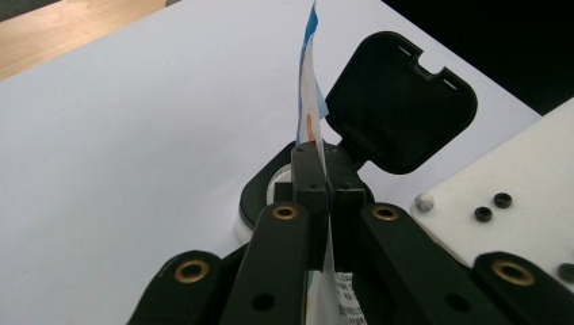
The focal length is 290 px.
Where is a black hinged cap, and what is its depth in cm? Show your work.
Location: (401, 109)
Edge pixels: (343, 72), (443, 146)
Apparent size = sqrt((443 - 343)^2 + (146 - 72)^2) = 124 px
Actual size: about 7.2 cm
Distance from the camera = focal length * actual size / apparent size = 290 * 7.2 / 124 = 16.8 cm
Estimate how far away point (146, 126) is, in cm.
27.4
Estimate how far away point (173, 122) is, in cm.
28.1
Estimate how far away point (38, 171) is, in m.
0.237
